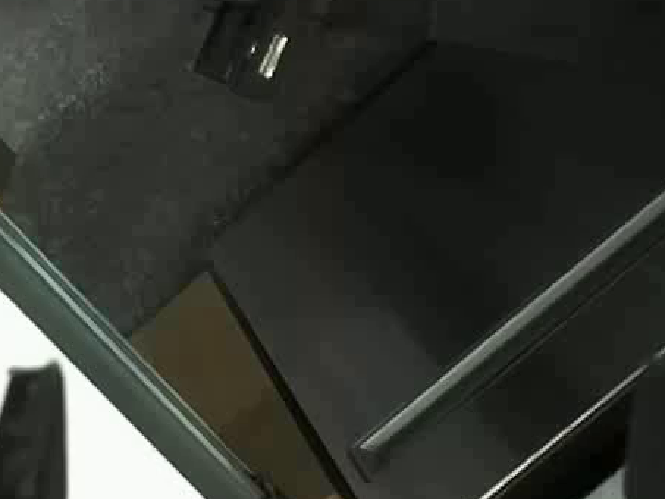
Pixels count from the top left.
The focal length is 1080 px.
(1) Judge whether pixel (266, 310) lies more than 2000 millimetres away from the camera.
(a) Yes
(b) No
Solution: b
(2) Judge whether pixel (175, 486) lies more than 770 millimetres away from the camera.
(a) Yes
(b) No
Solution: b
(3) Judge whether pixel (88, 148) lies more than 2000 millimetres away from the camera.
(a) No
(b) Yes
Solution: a
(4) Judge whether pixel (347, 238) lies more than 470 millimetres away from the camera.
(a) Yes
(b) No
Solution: a
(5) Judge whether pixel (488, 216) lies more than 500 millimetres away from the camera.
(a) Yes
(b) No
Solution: a
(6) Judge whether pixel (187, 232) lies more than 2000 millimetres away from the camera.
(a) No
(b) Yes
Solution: a
